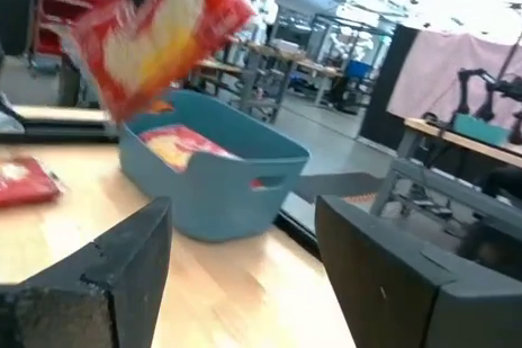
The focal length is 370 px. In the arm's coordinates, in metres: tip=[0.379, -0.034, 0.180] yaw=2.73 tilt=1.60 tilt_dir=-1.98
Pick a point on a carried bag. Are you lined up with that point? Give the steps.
Carried bag: at (155, 20)
Going straight down, the gripper lands: below the picture
Gap right in the picture ≈ -0.059 m
Gap up in the picture ≈ 0.187 m
Picture right, in the arm's axes = (cos(yaw), sin(yaw)) = (cos(2.73), sin(2.73)) = (-0.916, 0.400)
Picture up, in the arm's axes = (-sin(yaw), cos(yaw)) = (-0.400, -0.916)
Move = gap right * picture right + gap up * picture up = -0.059 * (-0.916, 0.400) + 0.187 * (-0.400, -0.916) = (-0.021, -0.195) m
Target = tip + move = (0.379, -0.034) + (-0.021, -0.195) = (0.358, -0.229) m
Length of the move = sqrt((-0.021)^2 + (-0.195)^2) = 0.196 m
Lined up (within 0.02 m)? 0.196 >= 0.02, so no
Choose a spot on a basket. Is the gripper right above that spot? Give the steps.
Basket: at (217, 186)
Going straight down, the gripper lands: below the picture
Gap right in the picture ≈ 0.025 m
Gap up in the picture ≈ 0.258 m
Picture right, in the arm's axes = (cos(yaw), sin(yaw)) = (cos(2.73), sin(2.73)) = (-0.916, 0.400)
Picture up, in the arm's axes = (-sin(yaw), cos(yaw)) = (-0.400, -0.916)
Move = gap right * picture right + gap up * picture up = 0.025 * (-0.916, 0.400) + 0.258 * (-0.400, -0.916) = (-0.126, -0.226) m
Target = tip + move = (0.379, -0.034) + (-0.126, -0.226) = (0.253, -0.260) m
Length of the move = sqrt((-0.126)^2 + (-0.226)^2) = 0.259 m
Lined up (within 0.02 m)? 0.259 >= 0.02, so no
